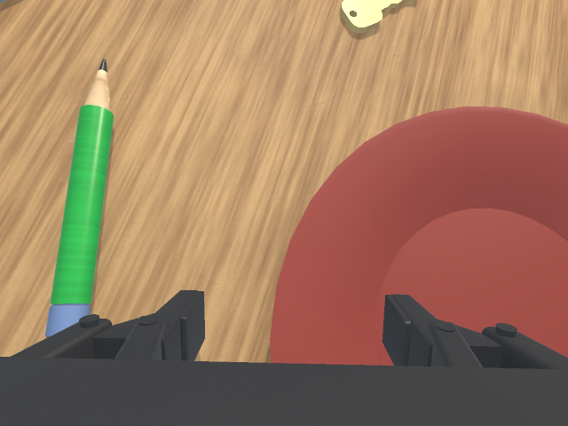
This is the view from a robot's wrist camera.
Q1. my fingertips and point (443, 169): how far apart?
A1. 8.9 cm

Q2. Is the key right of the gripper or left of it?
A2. right

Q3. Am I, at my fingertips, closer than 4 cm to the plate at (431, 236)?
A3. no

